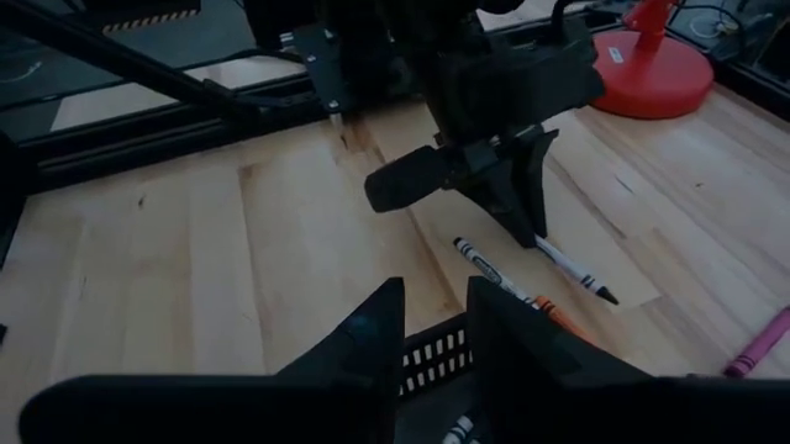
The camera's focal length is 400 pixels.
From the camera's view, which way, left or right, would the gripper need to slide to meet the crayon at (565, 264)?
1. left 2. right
2. right
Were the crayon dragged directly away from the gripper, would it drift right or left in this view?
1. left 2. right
2. right
